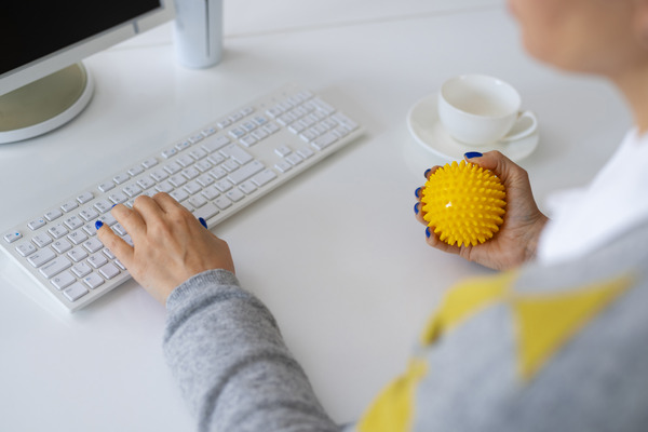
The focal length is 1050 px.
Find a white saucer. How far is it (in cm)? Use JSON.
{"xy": [449, 145], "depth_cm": 119.7}
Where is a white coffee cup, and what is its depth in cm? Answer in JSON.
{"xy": [482, 110], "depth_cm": 121.5}
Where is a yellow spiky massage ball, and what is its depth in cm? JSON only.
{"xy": [463, 203], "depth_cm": 103.0}
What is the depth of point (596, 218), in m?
0.79
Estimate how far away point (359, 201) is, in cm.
112.8
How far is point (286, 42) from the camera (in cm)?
134.8
